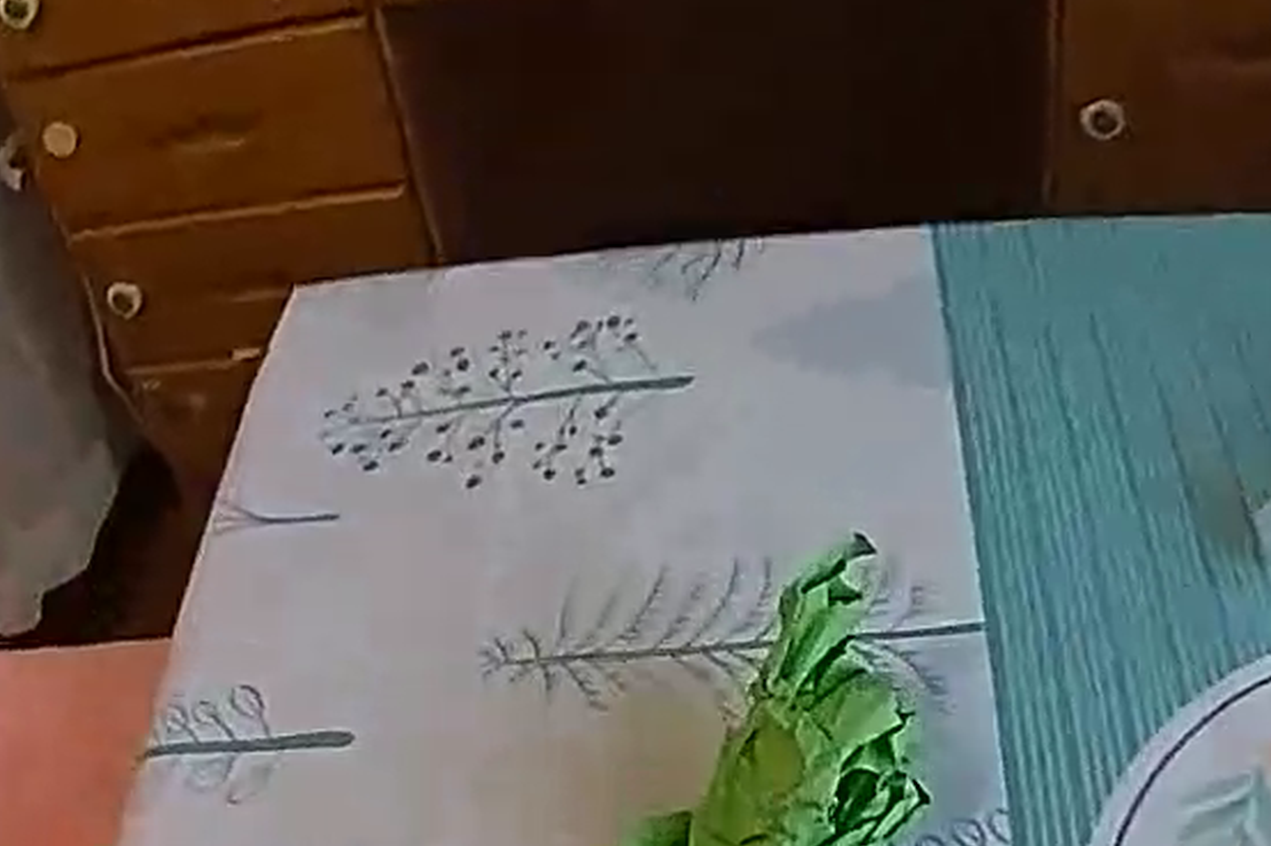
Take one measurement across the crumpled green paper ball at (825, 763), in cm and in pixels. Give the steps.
Real span ≈ 5.2 cm
Endpoints: (740, 711), (914, 818)
Span in pixels = √((914 − 740)² + (818 − 711)²) = 204 px
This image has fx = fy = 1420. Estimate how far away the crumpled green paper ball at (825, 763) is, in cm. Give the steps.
Distance = focal length × real span / span in pixels = 1420 × 5.2 / 204 = 36.2 cm
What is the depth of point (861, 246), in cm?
54.5
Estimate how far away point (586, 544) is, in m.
0.456
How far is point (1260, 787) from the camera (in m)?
0.375
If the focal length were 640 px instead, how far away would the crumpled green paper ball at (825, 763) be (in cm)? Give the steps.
Distance = focal length × real span / span in pixels = 640 × 5.2 / 204 = 16.3 cm
